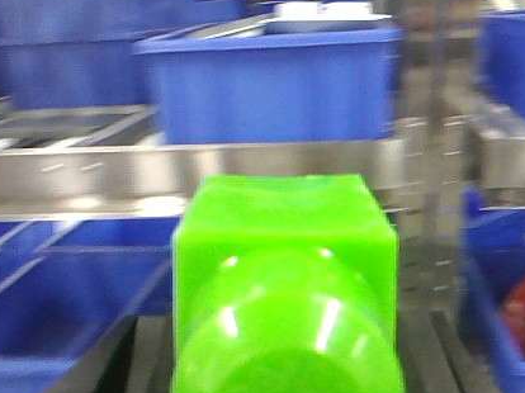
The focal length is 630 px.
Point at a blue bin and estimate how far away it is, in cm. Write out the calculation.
Pixel: (284, 88)
Opposite edges: (267, 36), (273, 141)
Apparent size = √((273 - 267)² + (141 - 36)²) = 105 px
Actual size ≈ 15.3 cm
Distance = focal length · actual size / apparent size = 630 · 15.3 / 105 = 91.8 cm
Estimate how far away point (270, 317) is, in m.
0.088
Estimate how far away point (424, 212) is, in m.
0.806
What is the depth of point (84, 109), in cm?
145.3
